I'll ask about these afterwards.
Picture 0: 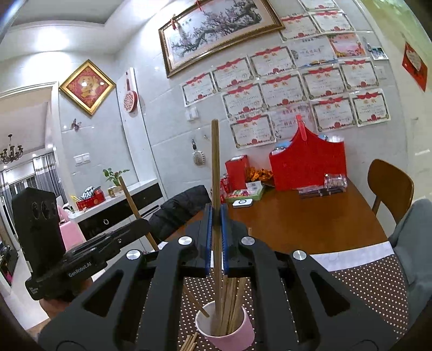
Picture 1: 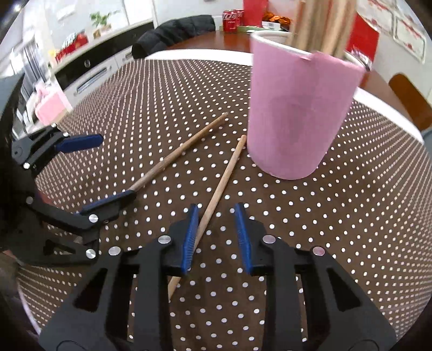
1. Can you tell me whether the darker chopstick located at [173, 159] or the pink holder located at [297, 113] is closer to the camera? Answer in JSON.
{"estimate": "pink holder"}
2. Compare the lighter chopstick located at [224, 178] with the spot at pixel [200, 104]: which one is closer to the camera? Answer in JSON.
{"estimate": "lighter chopstick located at [224, 178]"}
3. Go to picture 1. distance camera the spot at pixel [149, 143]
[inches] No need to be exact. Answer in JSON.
{"estimate_in": 7}
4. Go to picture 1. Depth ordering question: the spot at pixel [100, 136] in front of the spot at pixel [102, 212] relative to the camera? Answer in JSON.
{"estimate": false}
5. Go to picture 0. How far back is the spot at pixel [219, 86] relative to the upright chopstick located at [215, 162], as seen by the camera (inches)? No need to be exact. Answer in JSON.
{"estimate_in": 36}
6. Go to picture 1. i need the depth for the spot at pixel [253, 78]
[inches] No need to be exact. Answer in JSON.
{"estimate_in": 4}
